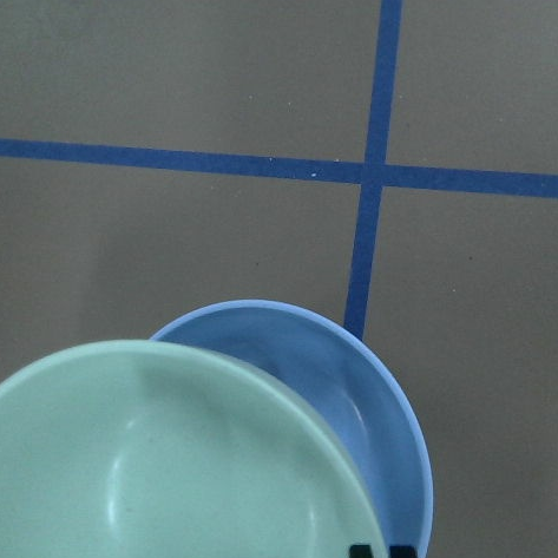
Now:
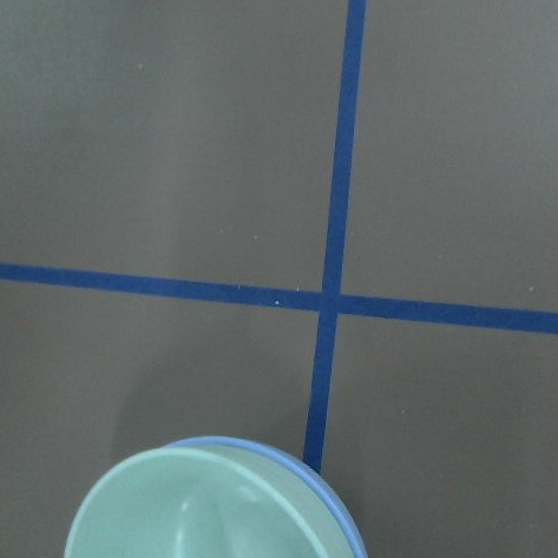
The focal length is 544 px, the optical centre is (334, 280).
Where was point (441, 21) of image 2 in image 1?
out of view
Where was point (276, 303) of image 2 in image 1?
[313, 176]
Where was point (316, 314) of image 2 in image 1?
[358, 186]
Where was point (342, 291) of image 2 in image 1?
[387, 161]
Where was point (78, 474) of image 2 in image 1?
hidden
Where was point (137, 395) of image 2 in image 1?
[158, 279]
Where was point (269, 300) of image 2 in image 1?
[305, 172]
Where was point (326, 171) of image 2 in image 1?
[371, 25]
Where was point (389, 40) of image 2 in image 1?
out of view
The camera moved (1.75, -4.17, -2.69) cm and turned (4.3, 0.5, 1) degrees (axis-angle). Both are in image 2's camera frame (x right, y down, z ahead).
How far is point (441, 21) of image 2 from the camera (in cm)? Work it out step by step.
In image 1: out of view, so can't triangulate
Depth: about 28.1 cm
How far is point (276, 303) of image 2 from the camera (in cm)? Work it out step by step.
In image 1: (313, 176)
Lens distortion: small
With the camera's turn undone = (313, 176) rotated by (-4.3, -0.5, -1) degrees = (307, 218)
Disparity in y = 218 - 303 = -85 px
Pixels from centre = 218 - 280 = -62 px
Depth = (focal length * move down - pixels from centre * move ahead) / disparity = (544 * (-4.17) - (-62) * (-2.69)) / (-85) = (-2268.48 - 166.78) / (-85) = -2435.26 / (-85) = 28.7 cm
